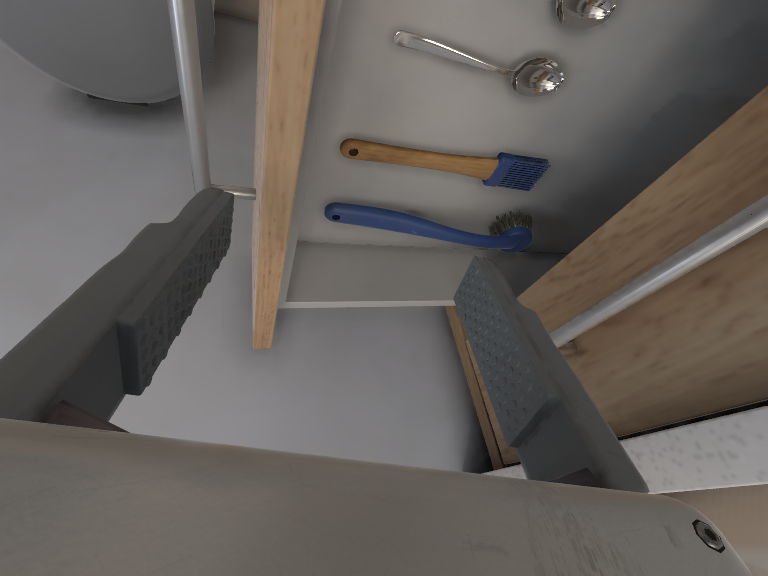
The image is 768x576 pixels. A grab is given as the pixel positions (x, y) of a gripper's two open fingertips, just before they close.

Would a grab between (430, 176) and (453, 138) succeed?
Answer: Yes

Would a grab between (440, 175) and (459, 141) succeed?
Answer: Yes

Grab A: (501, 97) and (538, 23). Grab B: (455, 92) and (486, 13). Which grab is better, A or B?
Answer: B

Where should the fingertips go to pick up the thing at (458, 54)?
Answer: [[464, 77], [482, 35]]

